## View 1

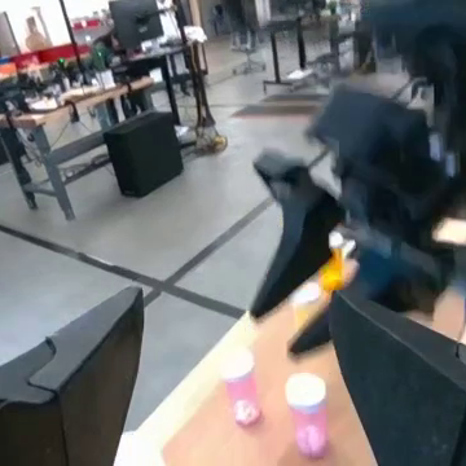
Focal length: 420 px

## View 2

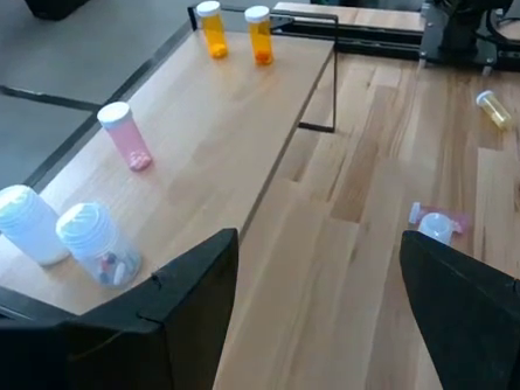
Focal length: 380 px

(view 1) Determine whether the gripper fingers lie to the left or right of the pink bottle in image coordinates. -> left
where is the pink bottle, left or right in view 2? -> left
